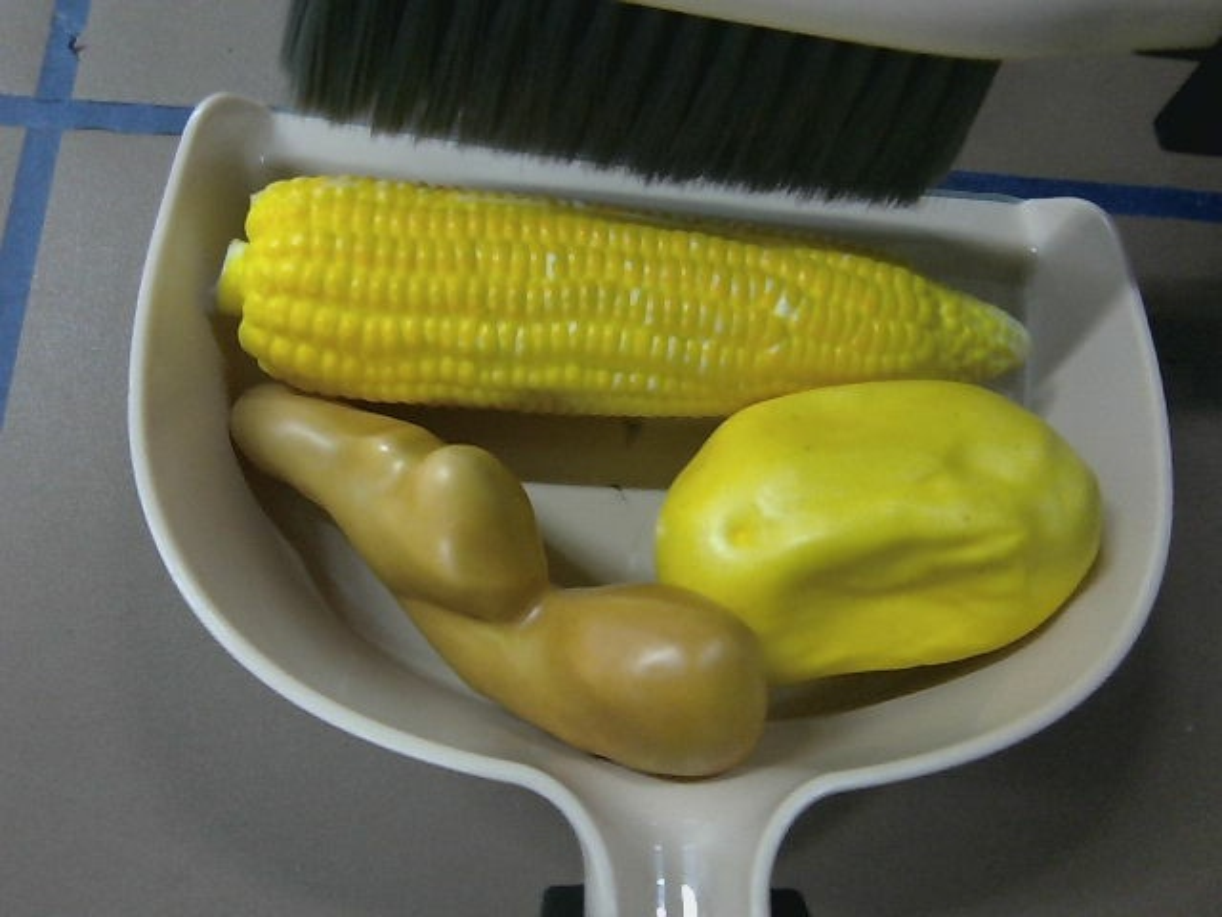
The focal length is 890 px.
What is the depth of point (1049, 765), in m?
0.224
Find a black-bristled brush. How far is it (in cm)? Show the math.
Pixel: (655, 94)
Edges: (285, 33), (962, 143)
Size in the image = sqrt((962 - 285)**2 + (143 - 33)**2) = 686 px
Actual size ~ 13.5 cm
Depth = focal length * actual size / size in the image = 890 * 13.5 / 686 = 17.5 cm
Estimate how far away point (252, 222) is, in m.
0.189
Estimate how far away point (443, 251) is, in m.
0.185
